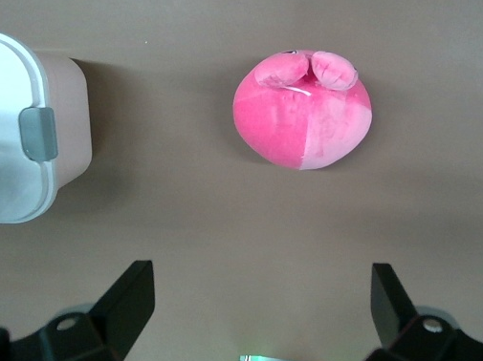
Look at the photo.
> A curtain drawn sideways across the camera's view hides the lid sooner than the toy. Was it drawn from the left or right?
(a) left
(b) right
a
> If a tool sits on the left side of the lid in the camera's view and pushes it sideways, will the lid move away from the gripper?
(a) no
(b) yes
a
